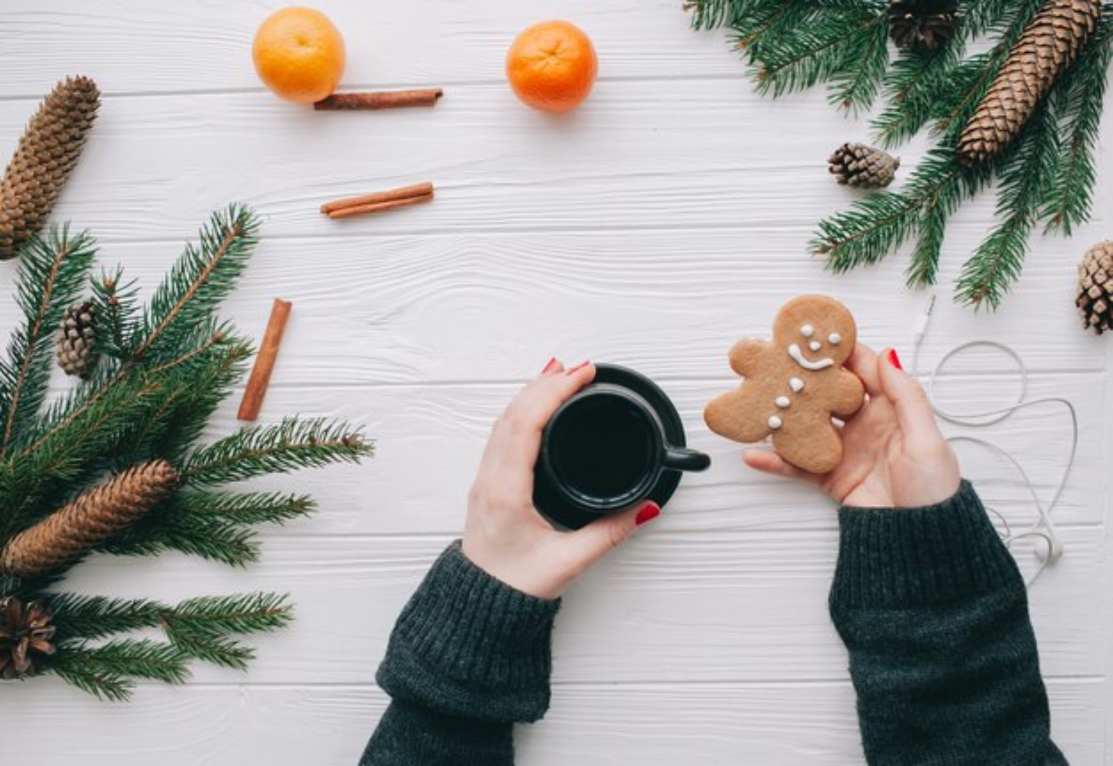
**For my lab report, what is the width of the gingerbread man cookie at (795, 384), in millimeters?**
99 millimetres

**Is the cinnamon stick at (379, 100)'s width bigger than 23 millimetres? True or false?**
False

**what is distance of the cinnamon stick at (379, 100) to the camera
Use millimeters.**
922 millimetres

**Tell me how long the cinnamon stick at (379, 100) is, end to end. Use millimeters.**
85 millimetres

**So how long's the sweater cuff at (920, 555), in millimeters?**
104 millimetres

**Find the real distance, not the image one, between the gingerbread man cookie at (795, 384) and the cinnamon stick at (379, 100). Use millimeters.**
327 millimetres

